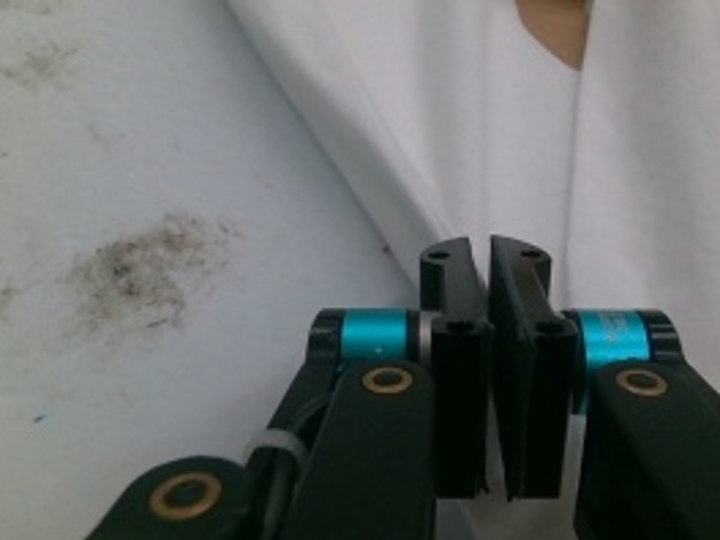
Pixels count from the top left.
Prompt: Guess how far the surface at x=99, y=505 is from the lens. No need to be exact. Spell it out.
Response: one hundred five millimetres

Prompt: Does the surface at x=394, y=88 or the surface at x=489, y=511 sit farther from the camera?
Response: the surface at x=394, y=88

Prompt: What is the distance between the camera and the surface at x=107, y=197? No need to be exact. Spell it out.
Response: one hundred forty-two millimetres

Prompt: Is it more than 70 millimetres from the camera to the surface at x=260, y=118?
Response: yes

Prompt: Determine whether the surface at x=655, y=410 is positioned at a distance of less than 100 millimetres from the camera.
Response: yes

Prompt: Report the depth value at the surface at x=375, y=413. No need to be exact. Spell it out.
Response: sixty-seven millimetres

